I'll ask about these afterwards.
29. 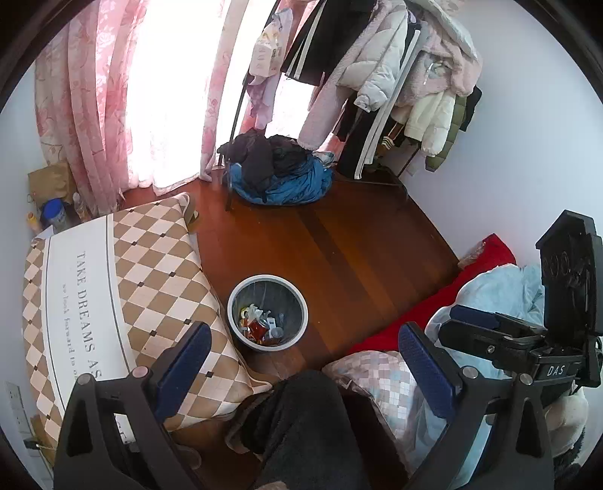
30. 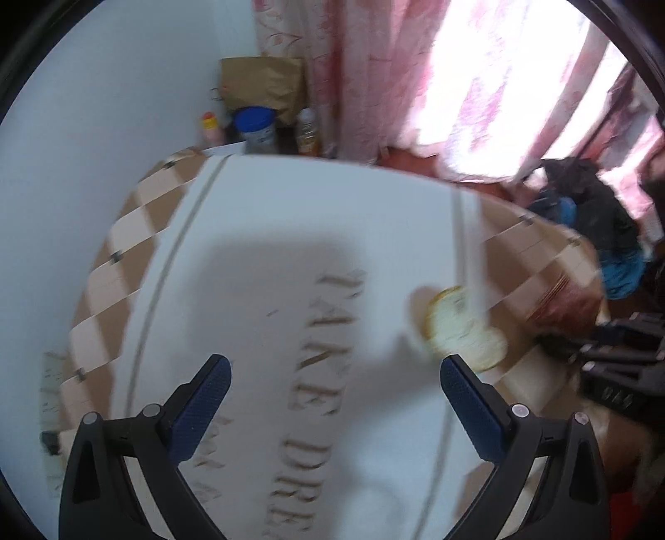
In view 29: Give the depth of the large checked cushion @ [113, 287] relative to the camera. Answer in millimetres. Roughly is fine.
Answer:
Seen from the camera, the large checked cushion @ [113, 287] lies at a depth of 385 mm.
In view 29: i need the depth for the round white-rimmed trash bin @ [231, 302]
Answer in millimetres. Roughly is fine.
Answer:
The distance between the camera and the round white-rimmed trash bin @ [231, 302] comes out to 638 mm.
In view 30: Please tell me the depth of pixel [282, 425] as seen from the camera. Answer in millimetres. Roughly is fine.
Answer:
In camera coordinates, pixel [282, 425] has a depth of 156 mm.
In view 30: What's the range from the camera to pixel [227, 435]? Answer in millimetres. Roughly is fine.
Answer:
The camera is separated from pixel [227, 435] by 151 mm.
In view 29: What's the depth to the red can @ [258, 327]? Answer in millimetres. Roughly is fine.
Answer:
The red can @ [258, 327] appears at a camera distance of 786 mm.
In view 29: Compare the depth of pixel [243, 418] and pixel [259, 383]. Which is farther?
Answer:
Looking at pixel [243, 418] and pixel [259, 383], the one further back is pixel [243, 418].
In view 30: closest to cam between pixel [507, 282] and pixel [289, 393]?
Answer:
Of pixel [507, 282] and pixel [289, 393], nearest the camera position is pixel [289, 393].
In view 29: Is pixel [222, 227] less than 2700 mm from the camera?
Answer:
Yes.
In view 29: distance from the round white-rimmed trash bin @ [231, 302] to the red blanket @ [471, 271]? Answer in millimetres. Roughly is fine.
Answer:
The vector from the round white-rimmed trash bin @ [231, 302] to the red blanket @ [471, 271] has a length of 1182 mm.
